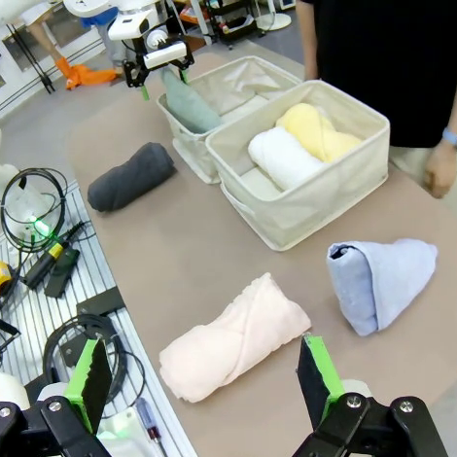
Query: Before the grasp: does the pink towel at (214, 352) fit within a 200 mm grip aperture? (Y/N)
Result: Y
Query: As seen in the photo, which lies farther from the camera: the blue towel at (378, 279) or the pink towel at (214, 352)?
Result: The pink towel
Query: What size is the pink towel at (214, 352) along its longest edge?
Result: Approx. 209 mm
